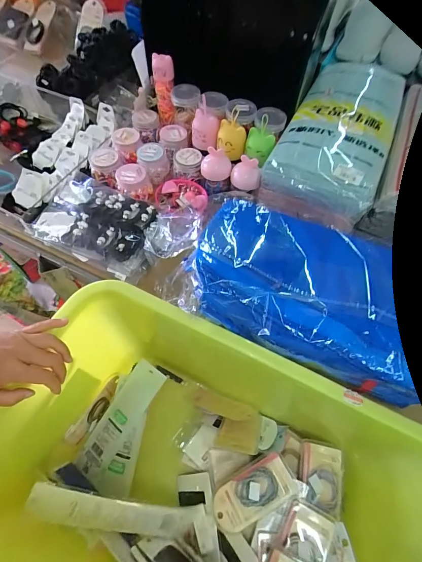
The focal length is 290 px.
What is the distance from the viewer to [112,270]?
0.45 meters

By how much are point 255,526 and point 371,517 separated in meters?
0.18

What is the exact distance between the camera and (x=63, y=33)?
0.90 meters

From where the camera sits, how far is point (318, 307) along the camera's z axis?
375mm

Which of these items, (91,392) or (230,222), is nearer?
(230,222)

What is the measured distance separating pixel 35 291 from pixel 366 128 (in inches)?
43.65

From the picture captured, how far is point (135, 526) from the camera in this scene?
45.6cm

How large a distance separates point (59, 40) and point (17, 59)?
0.14 metres

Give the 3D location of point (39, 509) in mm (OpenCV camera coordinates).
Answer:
(-248, 330, 420)

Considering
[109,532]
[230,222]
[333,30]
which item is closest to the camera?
[230,222]

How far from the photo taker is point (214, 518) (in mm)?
475

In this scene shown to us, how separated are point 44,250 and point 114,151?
221 millimetres

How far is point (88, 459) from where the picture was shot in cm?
54.7

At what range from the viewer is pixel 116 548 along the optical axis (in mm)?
455

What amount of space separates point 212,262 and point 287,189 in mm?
194

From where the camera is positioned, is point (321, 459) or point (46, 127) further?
point (46, 127)

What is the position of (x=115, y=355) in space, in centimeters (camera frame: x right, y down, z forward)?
(-18.5, 14.4, 56.5)

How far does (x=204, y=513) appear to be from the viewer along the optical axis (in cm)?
50.1

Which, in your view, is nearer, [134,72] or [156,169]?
[156,169]

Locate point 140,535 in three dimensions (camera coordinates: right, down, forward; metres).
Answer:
(-0.115, 0.417, 0.475)

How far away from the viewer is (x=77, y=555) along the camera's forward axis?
1.576 feet

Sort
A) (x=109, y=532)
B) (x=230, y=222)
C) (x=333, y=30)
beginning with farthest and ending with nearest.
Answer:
(x=333, y=30) > (x=109, y=532) > (x=230, y=222)

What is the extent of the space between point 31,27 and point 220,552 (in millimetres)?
1301
